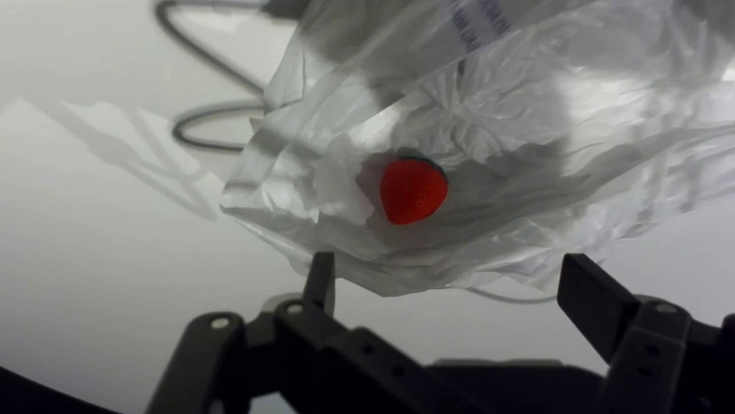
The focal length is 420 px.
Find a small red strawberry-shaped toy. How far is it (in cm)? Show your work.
Position in the image: (413, 191)
Endpoints: (378, 190), (448, 190)
Size in the image = 448 - 378 = 70 px
Real size ≈ 4.5 cm
Depth = focal length · real size / size in the image = 420 · 4.5 / 70 = 27.0 cm
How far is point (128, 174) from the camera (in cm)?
30.5
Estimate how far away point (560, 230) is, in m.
0.289
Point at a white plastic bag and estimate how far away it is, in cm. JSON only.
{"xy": [517, 109], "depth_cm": 26.5}
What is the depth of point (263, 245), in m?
0.354
